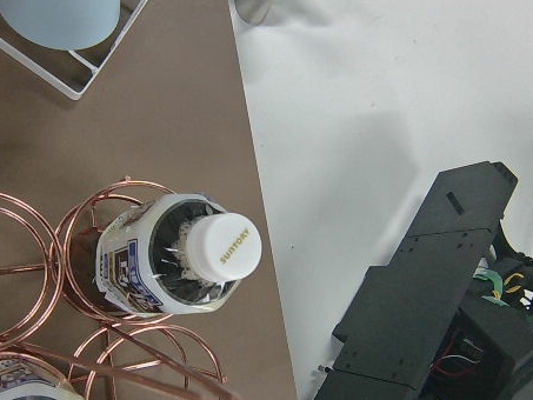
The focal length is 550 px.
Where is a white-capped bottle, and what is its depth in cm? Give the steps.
Pixel: (175, 253)
Edge pixels: (177, 194), (177, 313)
Size in pixels = 313 − 194 = 119 px
Real size ≈ 5.9 cm
Depth = focal length × real size / size in pixels = 550 × 5.9 / 119 = 27.3 cm
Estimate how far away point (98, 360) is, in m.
0.415
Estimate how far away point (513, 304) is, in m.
0.682
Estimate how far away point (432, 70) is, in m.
0.754
